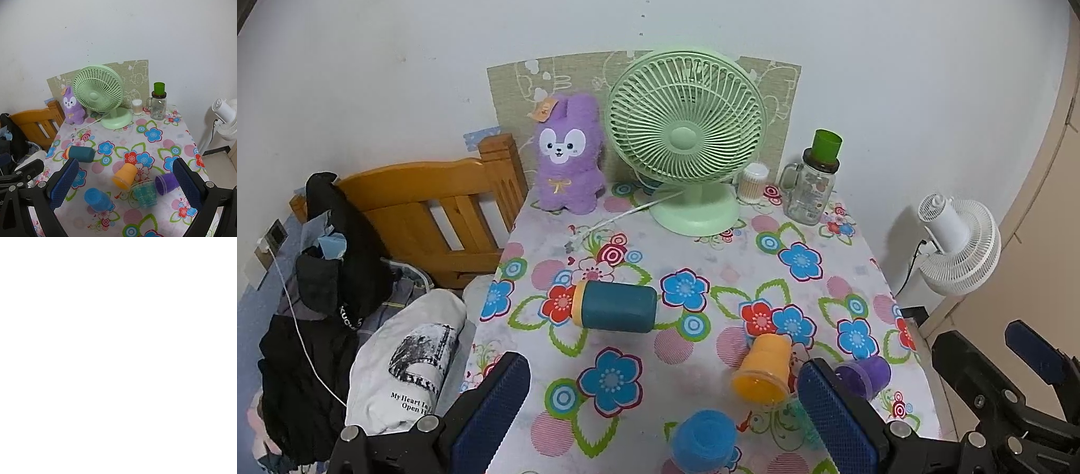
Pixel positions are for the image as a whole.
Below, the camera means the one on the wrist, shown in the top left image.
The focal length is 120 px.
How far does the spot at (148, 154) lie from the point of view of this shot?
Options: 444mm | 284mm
444mm
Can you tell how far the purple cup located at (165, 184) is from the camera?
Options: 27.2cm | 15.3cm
27.2cm
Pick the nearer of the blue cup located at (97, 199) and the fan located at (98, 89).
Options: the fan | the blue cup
the blue cup
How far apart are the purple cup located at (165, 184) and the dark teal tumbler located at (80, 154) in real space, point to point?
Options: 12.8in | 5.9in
12.8in
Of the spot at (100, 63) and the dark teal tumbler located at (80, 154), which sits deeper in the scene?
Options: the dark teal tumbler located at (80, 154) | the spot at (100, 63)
the spot at (100, 63)
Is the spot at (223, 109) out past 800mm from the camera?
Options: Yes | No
No
